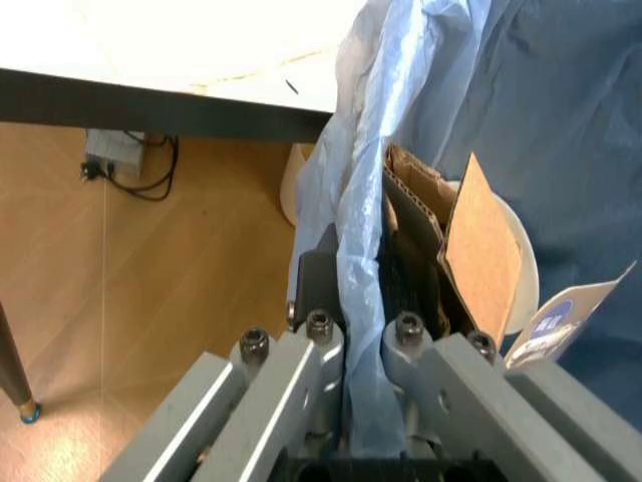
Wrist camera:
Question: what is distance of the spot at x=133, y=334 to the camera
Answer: ~79.0 centimeters

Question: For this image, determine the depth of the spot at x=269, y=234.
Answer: ~103.2 centimeters

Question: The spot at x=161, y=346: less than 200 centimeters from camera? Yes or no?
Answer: Yes

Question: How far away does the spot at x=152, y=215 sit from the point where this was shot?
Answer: ~90.6 centimeters

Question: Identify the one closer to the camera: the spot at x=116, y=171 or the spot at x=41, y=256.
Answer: The spot at x=41, y=256

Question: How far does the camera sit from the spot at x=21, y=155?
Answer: ~82.4 centimeters

